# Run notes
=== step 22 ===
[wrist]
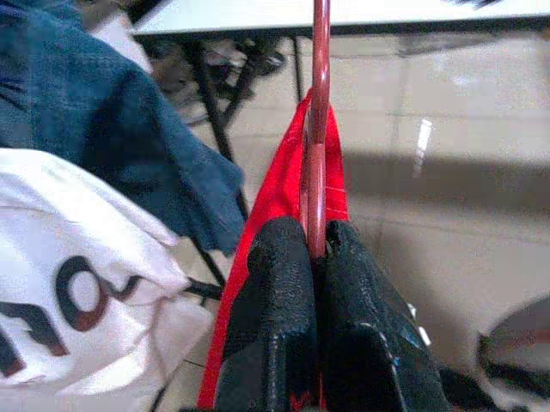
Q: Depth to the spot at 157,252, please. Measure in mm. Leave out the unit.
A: 417
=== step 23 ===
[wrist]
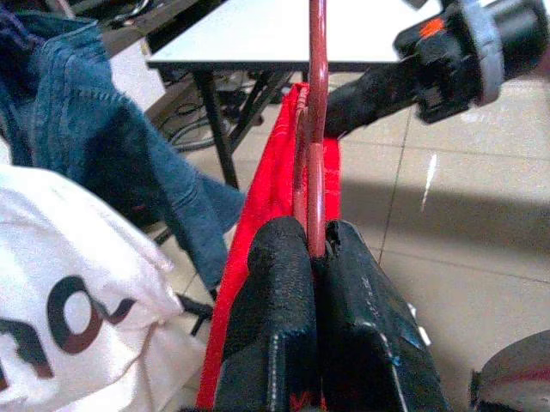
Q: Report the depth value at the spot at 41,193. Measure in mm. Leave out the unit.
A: 336
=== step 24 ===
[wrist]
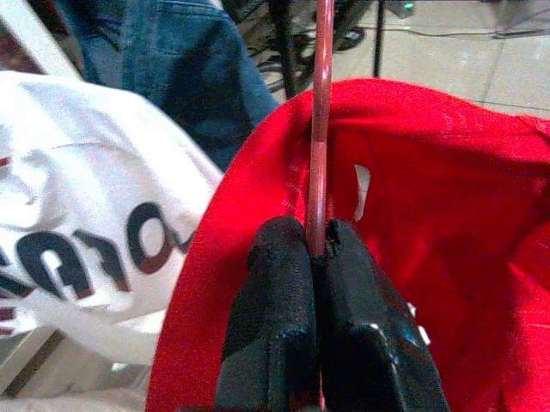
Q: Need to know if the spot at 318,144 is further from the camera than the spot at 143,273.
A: no
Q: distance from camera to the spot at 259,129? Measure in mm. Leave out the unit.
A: 120
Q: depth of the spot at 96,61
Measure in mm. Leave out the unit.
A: 500
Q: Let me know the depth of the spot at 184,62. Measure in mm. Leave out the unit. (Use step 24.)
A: 391
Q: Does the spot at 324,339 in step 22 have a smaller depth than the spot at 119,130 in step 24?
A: yes
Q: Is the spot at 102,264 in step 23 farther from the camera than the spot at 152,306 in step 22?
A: no
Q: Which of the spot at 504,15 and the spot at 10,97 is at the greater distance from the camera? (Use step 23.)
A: spot at 10,97
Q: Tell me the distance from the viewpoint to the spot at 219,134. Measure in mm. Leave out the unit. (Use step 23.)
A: 775
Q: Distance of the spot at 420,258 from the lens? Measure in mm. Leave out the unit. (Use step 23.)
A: 996
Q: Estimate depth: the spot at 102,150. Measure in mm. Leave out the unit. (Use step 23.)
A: 429
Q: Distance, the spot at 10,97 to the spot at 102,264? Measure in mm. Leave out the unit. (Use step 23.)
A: 259
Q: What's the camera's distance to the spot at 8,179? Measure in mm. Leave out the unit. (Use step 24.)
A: 347
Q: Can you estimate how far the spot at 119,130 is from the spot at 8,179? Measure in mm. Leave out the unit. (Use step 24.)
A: 124
